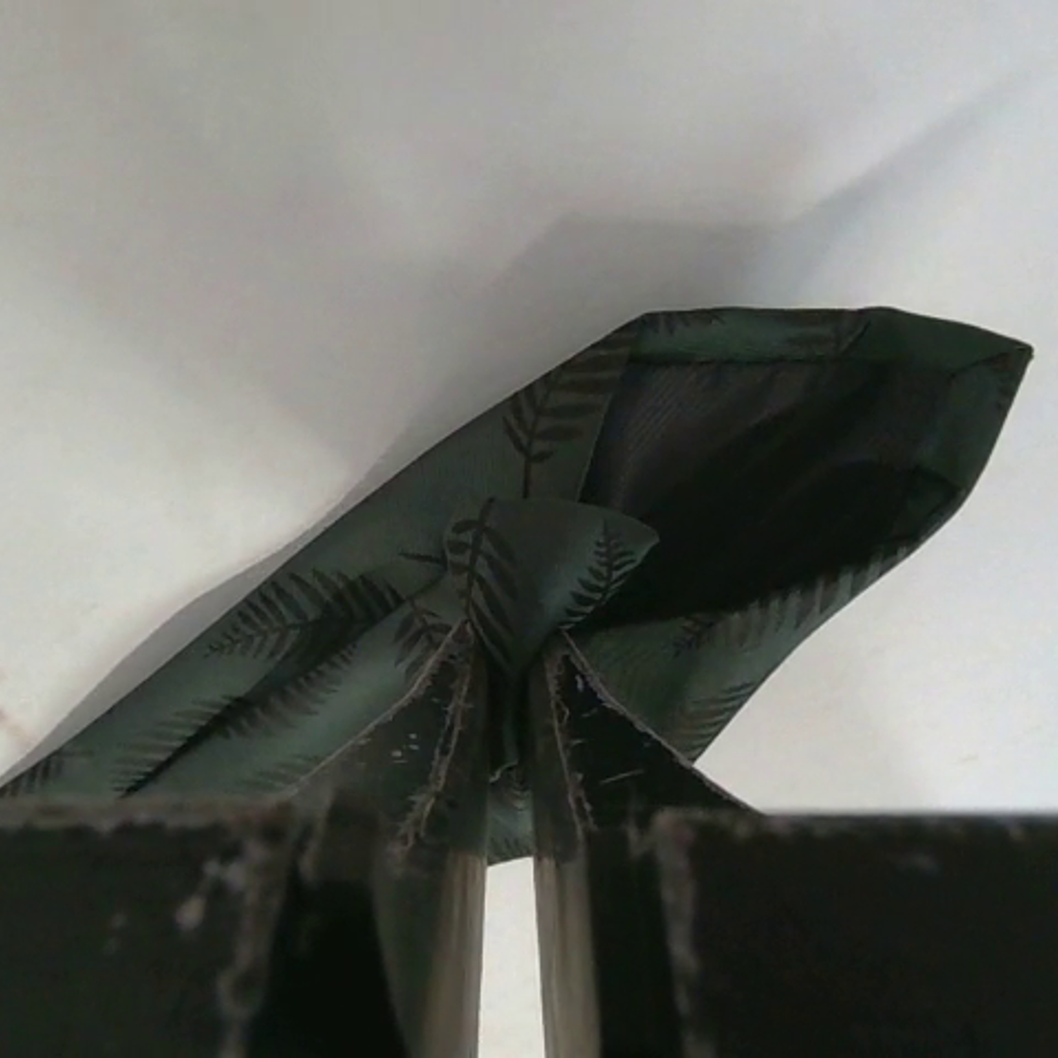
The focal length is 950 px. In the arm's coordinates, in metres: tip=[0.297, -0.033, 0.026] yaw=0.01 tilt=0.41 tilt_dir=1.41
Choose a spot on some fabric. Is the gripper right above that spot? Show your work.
Fabric: at (717, 472)
Spot straight below the gripper: (505, 644)
Offset right in the picture ≈ 0.033 m
Offset up in the picture ≈ 0.026 m
Picture right, in the arm's axes = (cos(yaw), sin(yaw)) = (cos(0.01), sin(0.01)) = (1.000, 0.010)
Picture up, in the arm's axes = (-sin(yaw), cos(yaw)) = (-0.010, 1.000)
Move = offset right * picture right + offset up * picture up = 0.033 * (1.000, 0.010) + 0.026 * (-0.010, 1.000) = (0.033, 0.026) m
New position = tip + move = (0.297, -0.033) + (0.033, 0.026) = (0.330, -0.007) m
Distance to move = sqrt(0.033^2 + 0.026^2) = 0.042 m
Lined up (within 0.02 m)? 0.042 >= 0.02, so no
